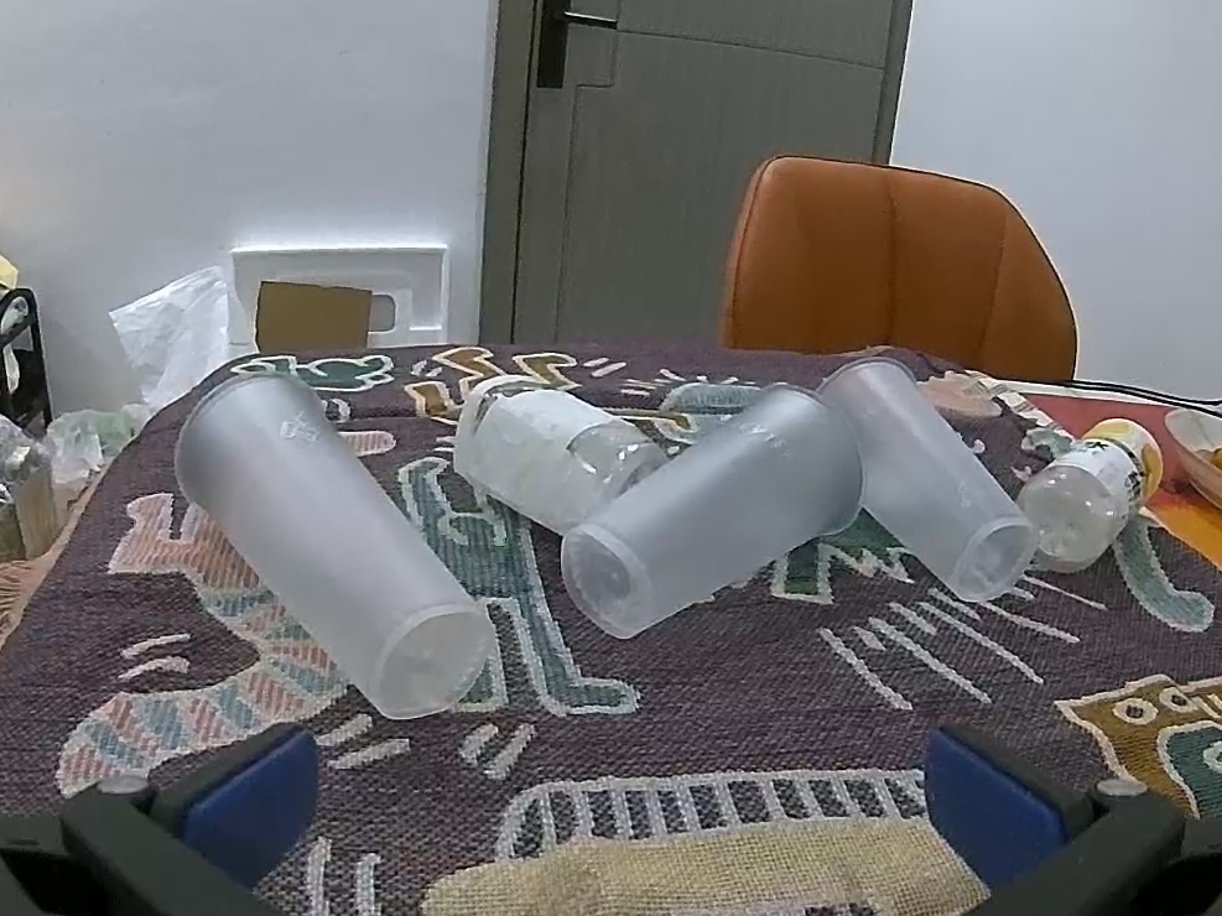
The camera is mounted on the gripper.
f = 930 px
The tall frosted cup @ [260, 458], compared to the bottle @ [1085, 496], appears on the left side in the image.
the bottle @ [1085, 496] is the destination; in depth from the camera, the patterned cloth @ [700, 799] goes farther
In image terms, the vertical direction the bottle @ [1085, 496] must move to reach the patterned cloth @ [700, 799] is down.
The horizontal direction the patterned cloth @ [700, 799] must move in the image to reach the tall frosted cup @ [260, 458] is left.
